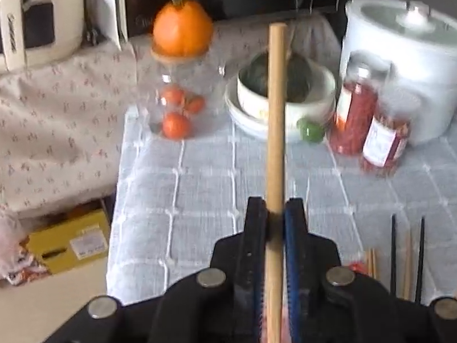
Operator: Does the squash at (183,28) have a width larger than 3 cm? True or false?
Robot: true
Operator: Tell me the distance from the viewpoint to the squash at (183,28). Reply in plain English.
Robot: Around 42 cm.
